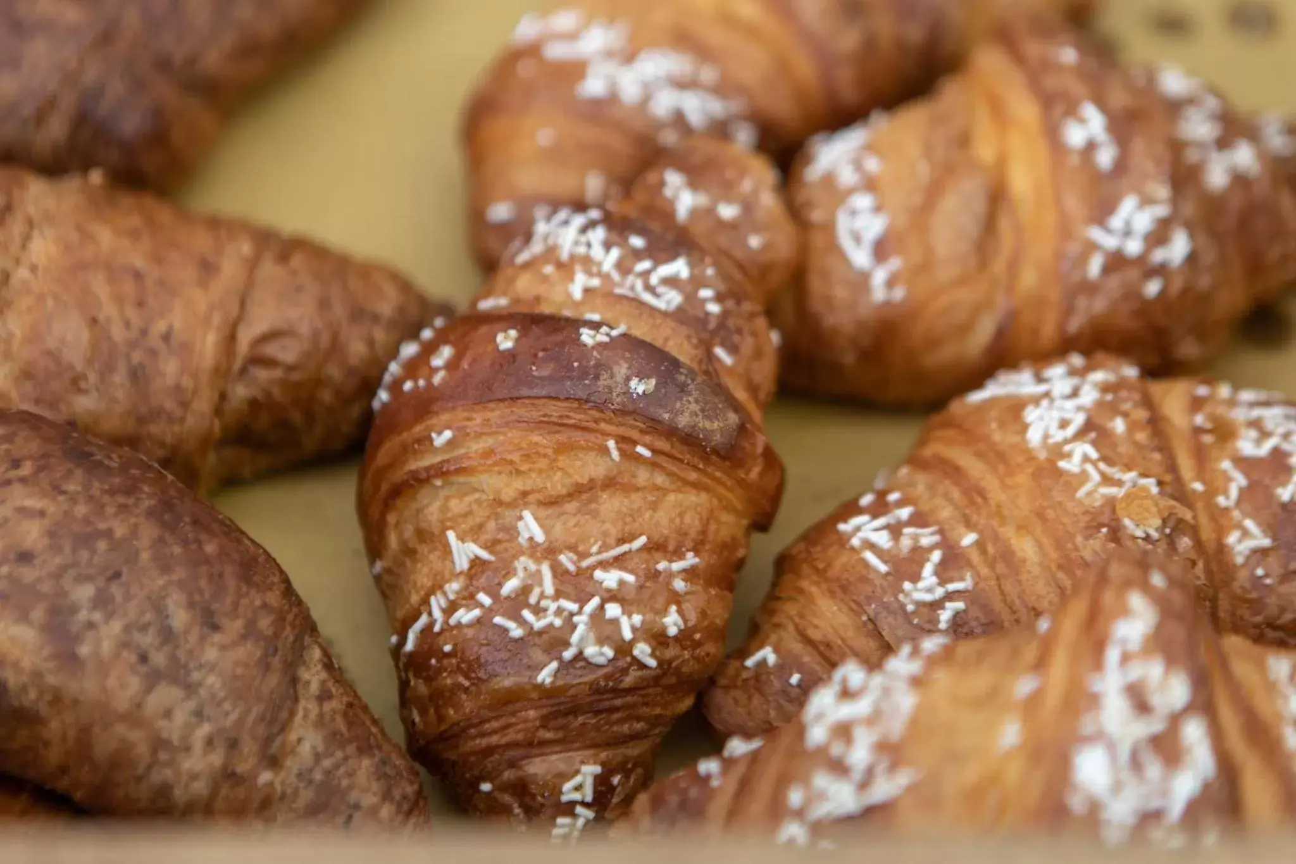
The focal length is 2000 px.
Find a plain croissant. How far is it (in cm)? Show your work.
Location: (577, 492)
Opposite edges: (483, 814), (686, 145)
Size in pixels = √((686 - 483)² + (814 - 145)²) = 699 px
True size ≈ 13.0 cm
Distance = focal length × true size / size in pixels = 2000 × 13.0 / 699 = 37.2 cm
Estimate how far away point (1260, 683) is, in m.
0.33
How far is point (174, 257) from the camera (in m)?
0.40
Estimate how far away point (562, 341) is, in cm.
37.4
